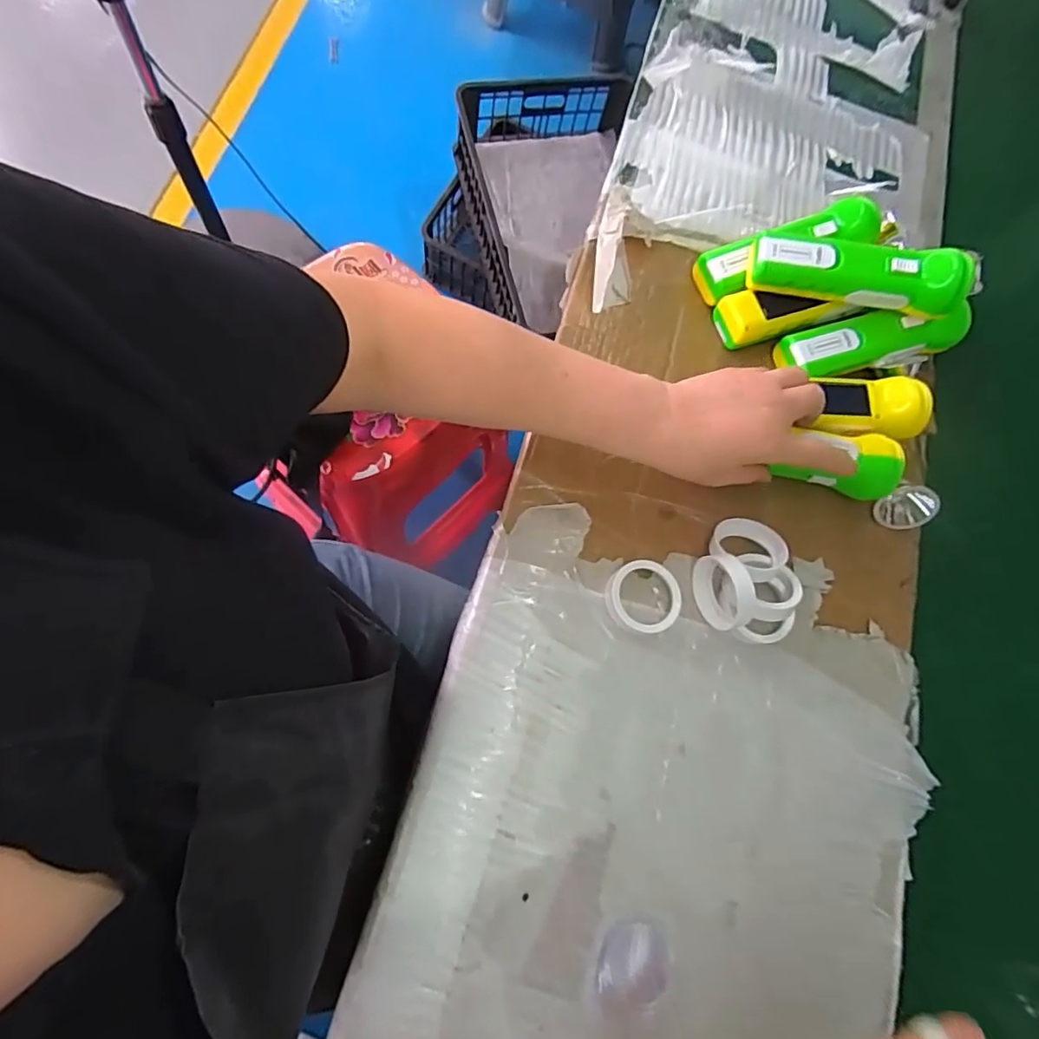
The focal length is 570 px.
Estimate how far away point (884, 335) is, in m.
0.450
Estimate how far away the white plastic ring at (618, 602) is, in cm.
41.4
